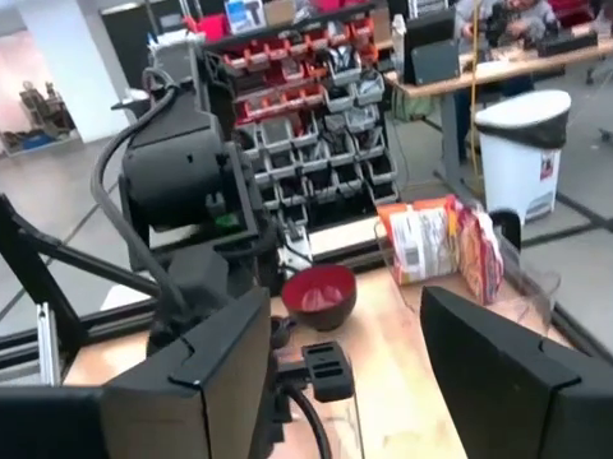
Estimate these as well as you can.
[request] Which of the two, pixel (106, 267) or pixel (405, 376), is further from the camera?
(A) pixel (106, 267)
(B) pixel (405, 376)
[reply] A
[request] Pixel (31, 138) is how far from the camera?
(A) 491cm
(B) 56cm
(C) 115cm
(D) 238cm
[reply] A
[request] Given 500cm, is pixel (611, 27) nearer the camera than that?
(A) Yes
(B) No
[reply] A
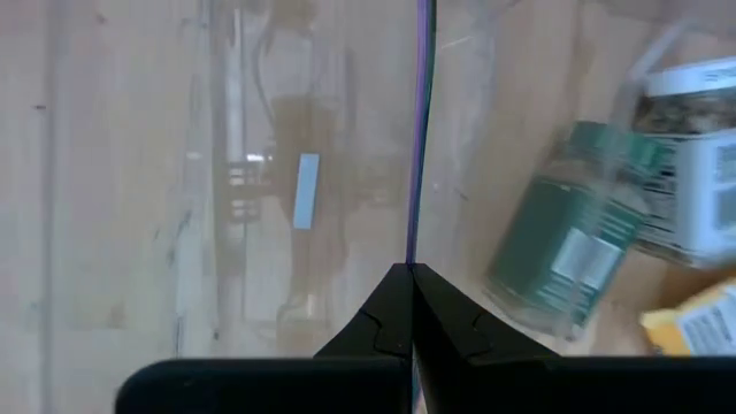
[request] Which of the two, pixel (188, 121) or pixel (673, 224), is further from the camera?
(A) pixel (188, 121)
(B) pixel (673, 224)
[reply] B
[request] Pixel (702, 216) is how far from the camera?
(A) 19cm
(B) 10cm
(C) 69cm
(D) 36cm
[reply] A
[request] Given 30cm, is pixel (336, 169) nearer the camera than that?
(A) Yes
(B) No
[reply] A
